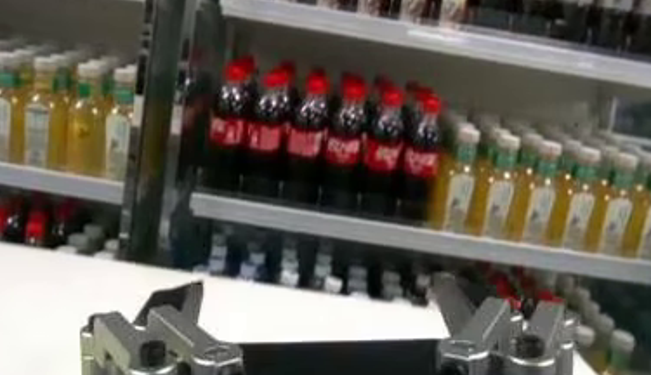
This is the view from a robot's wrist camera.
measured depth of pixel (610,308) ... 48.5 inches.
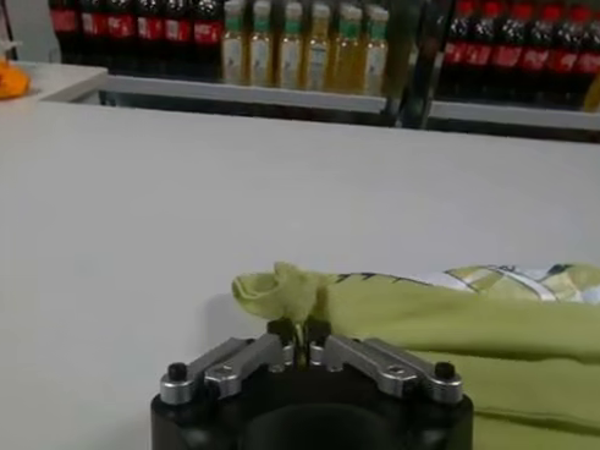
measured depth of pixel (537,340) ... 9.6 inches.
